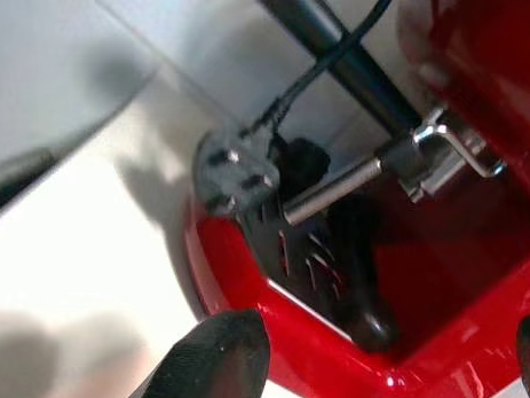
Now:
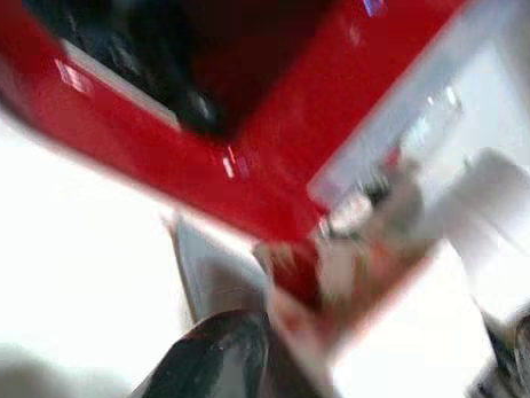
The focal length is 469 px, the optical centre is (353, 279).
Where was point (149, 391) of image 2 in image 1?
on the gripper
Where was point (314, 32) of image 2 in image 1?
[500, 279]
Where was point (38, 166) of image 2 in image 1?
hidden
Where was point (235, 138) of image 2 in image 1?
[403, 361]
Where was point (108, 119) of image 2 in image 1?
[291, 346]
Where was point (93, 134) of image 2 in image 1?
[276, 358]
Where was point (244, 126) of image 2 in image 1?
[414, 353]
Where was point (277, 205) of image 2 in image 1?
out of view
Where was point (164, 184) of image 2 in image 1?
out of view
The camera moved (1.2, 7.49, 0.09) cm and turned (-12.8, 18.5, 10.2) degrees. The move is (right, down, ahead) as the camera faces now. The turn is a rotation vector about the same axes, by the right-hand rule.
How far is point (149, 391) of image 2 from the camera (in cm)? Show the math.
Match in image 1: it moves with the camera, so can't triangulate
Estimated depth: about 6.8 cm
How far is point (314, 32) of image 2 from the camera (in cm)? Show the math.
Match in image 1: (500, 279)
Lens distortion: small
With the camera's turn undone = (500, 279) rotated by (12.8, -18.5, -10.2) degrees = (334, 162)
Parallax in y = 162 - 32 = 130 px
Pixels from centre = 162 - 279 = -117 px
Depth = (focal length * move down - pixels from centre * move ahead) / parallax = (469 * 7.49 - (-117) * 0.09) / 130 = (3512.81 - (-10.53)) / 130 = 3523.34 / 130 = 27.1 cm
